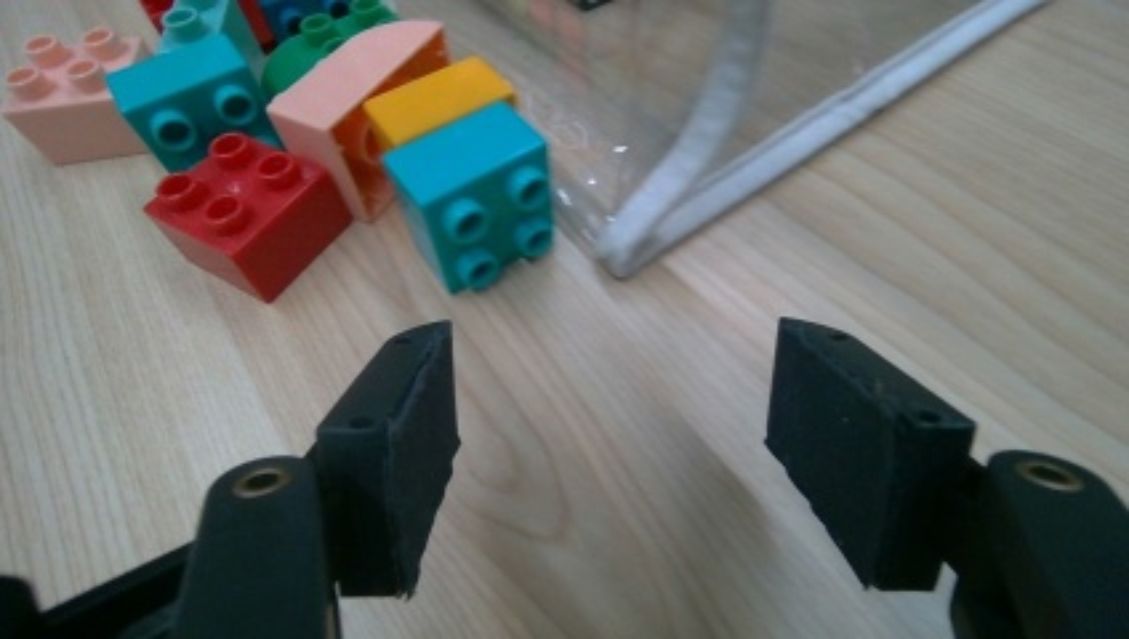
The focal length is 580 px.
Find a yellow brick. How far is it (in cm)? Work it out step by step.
Pixel: (448, 94)
Edge pixels: (375, 124), (499, 77)
Span in pixels = √((499 - 375)² + (124 - 77)²) = 133 px
Real span ≈ 3.2 cm
Distance = focal length · real span / span in pixels = 580 · 3.2 / 133 = 14.0 cm
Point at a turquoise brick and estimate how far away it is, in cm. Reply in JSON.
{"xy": [467, 171], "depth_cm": 12.2}
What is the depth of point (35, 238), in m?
0.16
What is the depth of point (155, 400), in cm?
13.1
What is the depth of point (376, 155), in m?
0.15
